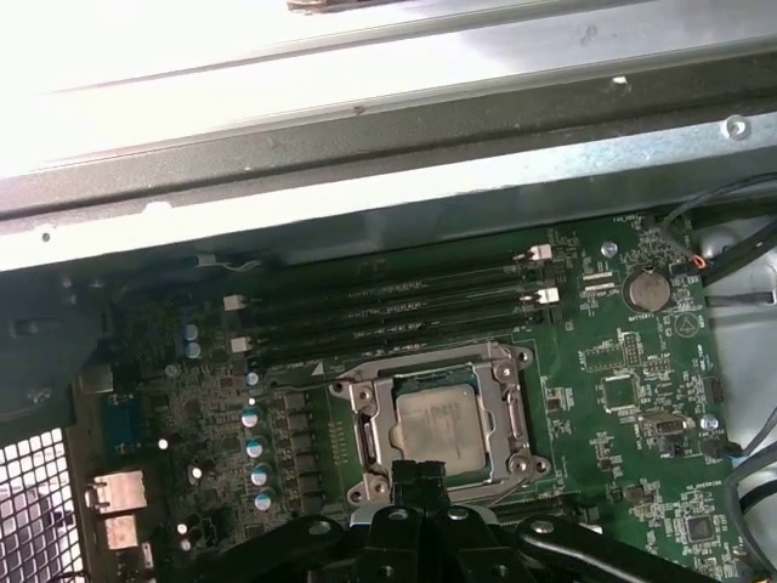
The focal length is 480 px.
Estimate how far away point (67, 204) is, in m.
0.094
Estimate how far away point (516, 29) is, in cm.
26.9
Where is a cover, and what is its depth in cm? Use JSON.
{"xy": [367, 419], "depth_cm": 23.9}
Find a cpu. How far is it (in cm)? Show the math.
Location: (436, 420)
Edges: (392, 441), (481, 425)
Size in pixels = √((481 − 392)² + (441 − 425)²) = 90 px
True size ≈ 4.4 cm
Depth = focal length × true size / size in pixels = 480 × 4.4 / 90 = 23.5 cm
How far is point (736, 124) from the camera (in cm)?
9.5
